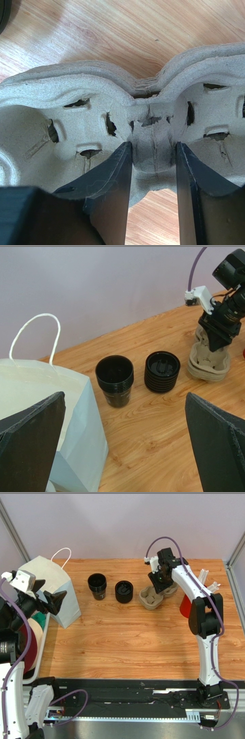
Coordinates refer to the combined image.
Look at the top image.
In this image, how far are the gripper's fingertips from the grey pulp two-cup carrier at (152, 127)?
2.3 centimeters from the fingertips.
